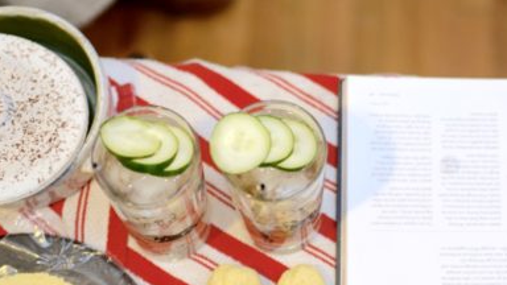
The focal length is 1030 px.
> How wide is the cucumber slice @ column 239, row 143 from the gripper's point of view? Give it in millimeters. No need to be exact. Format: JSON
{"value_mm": 44}
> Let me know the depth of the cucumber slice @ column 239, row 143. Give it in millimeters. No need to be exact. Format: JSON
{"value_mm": 729}
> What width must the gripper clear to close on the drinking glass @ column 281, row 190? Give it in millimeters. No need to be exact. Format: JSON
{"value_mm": 70}
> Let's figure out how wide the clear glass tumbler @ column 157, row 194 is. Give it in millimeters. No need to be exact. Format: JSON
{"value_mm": 72}
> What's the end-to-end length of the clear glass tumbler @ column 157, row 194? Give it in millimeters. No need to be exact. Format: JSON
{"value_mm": 119}
